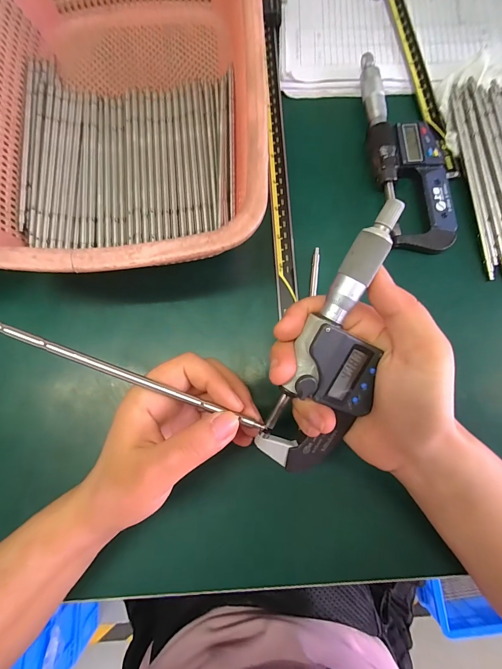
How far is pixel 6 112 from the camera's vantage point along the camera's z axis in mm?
262

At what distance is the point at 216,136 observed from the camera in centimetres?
27.0

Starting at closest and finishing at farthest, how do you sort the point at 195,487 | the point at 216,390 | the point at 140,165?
the point at 216,390, the point at 195,487, the point at 140,165

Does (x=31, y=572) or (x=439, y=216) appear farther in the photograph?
(x=439, y=216)

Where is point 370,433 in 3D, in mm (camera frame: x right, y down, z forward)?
(69, 57, 187)

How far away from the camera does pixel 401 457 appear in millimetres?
178

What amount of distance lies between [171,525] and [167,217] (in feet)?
0.77

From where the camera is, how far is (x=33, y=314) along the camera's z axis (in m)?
0.27

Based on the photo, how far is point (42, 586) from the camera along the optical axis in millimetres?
185

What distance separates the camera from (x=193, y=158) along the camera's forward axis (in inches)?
10.58

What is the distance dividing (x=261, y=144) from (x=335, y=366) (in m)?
0.15

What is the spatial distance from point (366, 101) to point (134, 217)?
22.1cm

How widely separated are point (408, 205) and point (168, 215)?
0.21m

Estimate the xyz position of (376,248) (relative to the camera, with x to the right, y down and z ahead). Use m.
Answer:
(0.064, -0.044, 0.165)

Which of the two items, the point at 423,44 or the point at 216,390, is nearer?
the point at 216,390

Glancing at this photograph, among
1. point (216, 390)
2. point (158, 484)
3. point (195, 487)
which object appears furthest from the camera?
point (195, 487)

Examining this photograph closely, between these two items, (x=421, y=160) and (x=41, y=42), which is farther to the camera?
(x=41, y=42)

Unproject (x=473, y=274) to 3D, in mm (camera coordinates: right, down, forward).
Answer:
(183, -50, 267)

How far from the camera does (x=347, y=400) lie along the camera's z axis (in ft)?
0.60

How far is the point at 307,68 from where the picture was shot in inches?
11.77

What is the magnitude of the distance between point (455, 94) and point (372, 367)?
0.27 metres

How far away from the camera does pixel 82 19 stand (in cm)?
30.4

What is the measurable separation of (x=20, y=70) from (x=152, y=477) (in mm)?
350
